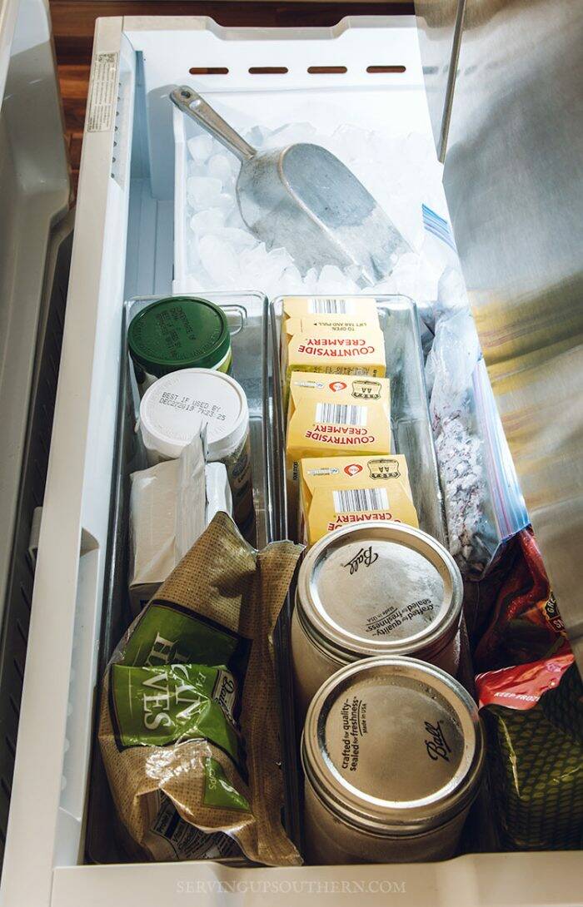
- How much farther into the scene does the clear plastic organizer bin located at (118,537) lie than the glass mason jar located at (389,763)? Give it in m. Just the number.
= 0.159
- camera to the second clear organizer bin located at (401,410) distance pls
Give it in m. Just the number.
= 0.867
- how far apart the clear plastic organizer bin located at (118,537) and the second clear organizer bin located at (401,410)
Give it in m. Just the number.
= 0.213
